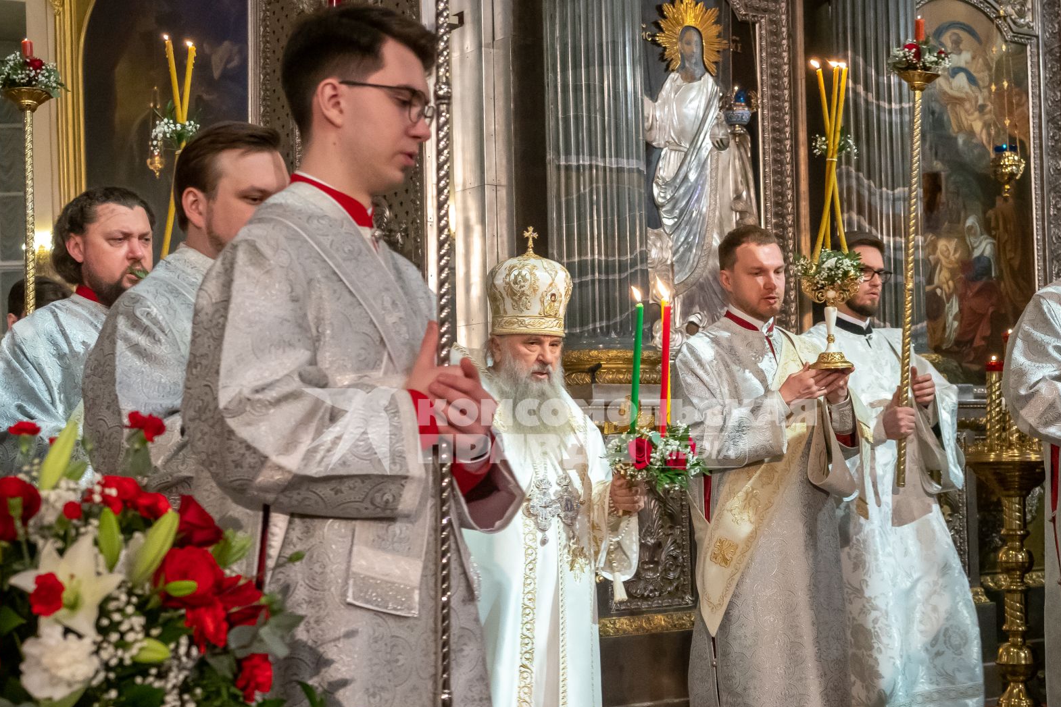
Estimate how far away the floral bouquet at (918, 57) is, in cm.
471.1
